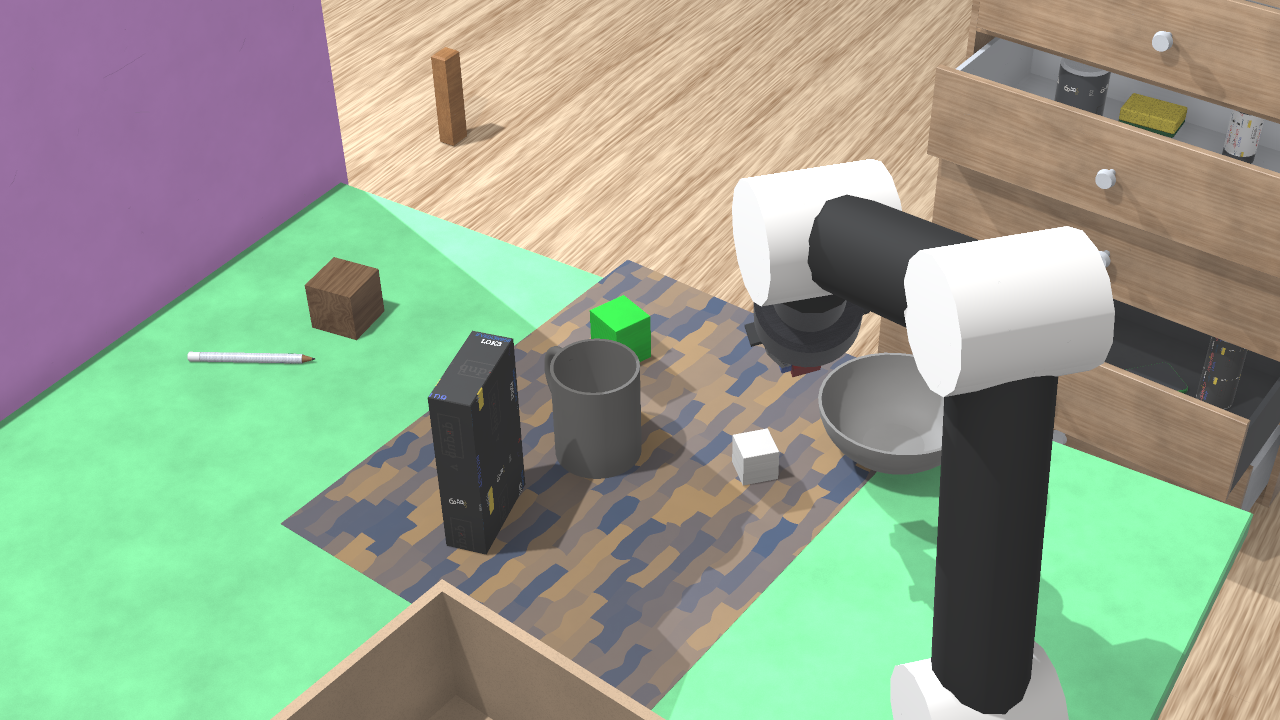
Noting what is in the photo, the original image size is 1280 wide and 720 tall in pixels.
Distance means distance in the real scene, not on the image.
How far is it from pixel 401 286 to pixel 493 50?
6.956 ft

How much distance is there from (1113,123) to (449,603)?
135.8 centimetres

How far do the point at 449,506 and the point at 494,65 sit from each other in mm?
2436

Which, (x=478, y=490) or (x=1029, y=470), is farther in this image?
(x=478, y=490)

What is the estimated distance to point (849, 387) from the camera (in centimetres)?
151.0

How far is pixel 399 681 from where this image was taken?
47.10 inches

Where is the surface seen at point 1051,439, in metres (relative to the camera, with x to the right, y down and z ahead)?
(0.228, 0.044, 0.899)

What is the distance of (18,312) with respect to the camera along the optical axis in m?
1.514

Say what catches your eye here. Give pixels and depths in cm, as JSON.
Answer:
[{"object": "block", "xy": [623, 325], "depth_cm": 155.6}, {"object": "mug", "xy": [595, 419], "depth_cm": 141.9}]

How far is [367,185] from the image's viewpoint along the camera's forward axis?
327.9cm

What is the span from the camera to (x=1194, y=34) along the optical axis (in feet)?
7.137

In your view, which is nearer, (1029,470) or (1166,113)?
(1029,470)

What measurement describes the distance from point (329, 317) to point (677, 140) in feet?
6.105

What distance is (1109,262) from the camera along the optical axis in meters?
2.333

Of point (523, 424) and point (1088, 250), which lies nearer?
point (1088, 250)

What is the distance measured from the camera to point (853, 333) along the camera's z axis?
1125 millimetres

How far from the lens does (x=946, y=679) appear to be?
38.57 inches

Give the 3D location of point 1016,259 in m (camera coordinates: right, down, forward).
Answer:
(0.196, -0.052, 0.842)
